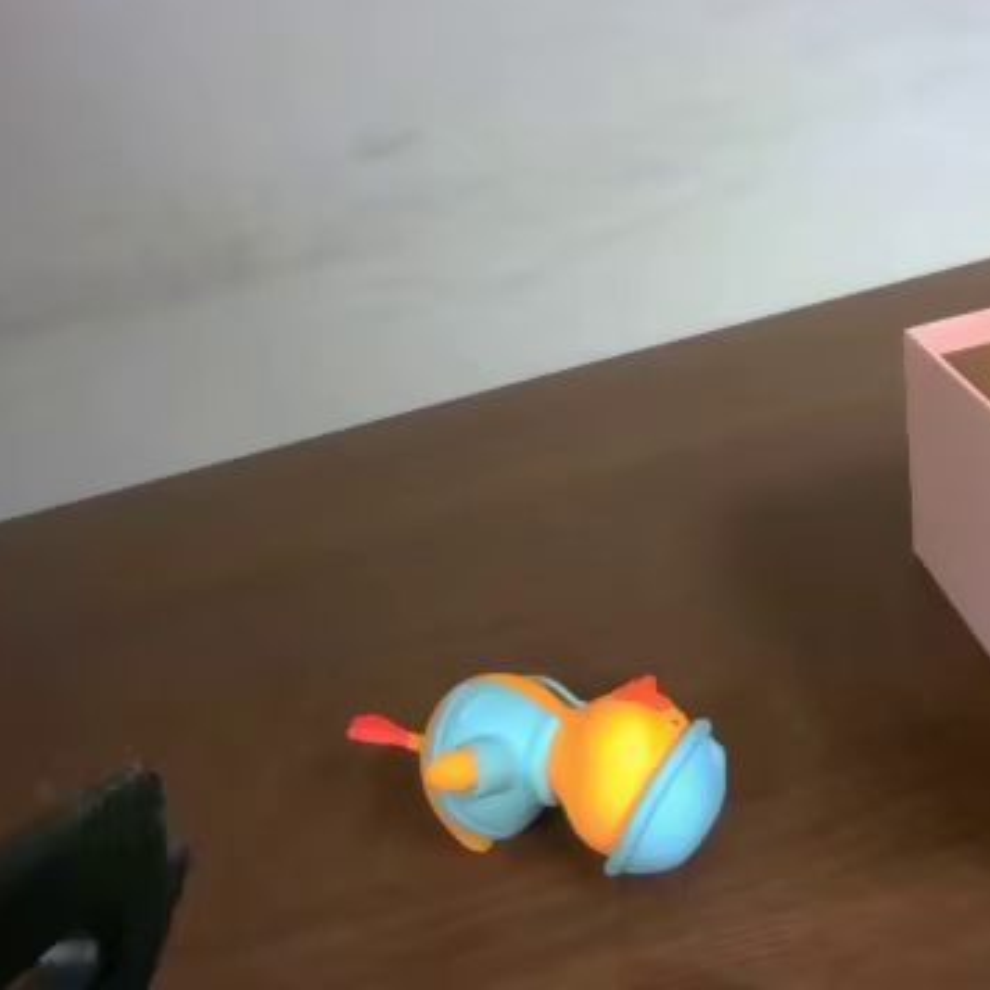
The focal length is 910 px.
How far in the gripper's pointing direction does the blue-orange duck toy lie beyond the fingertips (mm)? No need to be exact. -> roughly 143 mm
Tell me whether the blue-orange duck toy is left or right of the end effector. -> left
